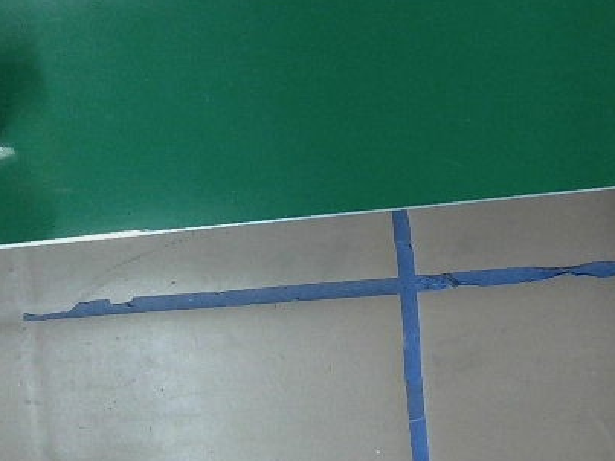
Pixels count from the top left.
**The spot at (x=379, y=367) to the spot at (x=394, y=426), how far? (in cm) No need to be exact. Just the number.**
4

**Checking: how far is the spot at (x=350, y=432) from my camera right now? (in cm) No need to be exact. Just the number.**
44

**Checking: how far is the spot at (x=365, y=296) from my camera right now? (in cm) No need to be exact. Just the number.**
44

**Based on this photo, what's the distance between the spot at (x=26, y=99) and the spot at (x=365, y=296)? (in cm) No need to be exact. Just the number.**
22

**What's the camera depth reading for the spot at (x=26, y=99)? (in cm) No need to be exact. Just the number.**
39

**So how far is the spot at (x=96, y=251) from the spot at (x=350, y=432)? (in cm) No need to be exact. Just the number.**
20

